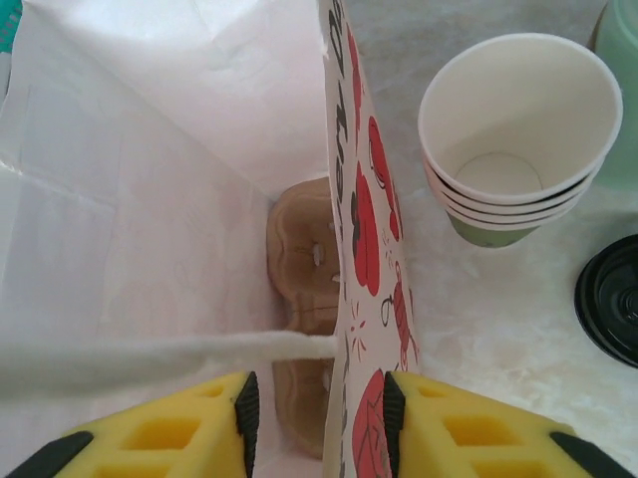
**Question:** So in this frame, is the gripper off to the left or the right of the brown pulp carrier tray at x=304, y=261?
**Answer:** right

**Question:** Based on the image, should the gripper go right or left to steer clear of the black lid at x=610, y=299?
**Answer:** left

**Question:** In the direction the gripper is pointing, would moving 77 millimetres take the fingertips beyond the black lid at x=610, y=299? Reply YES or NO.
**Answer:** NO

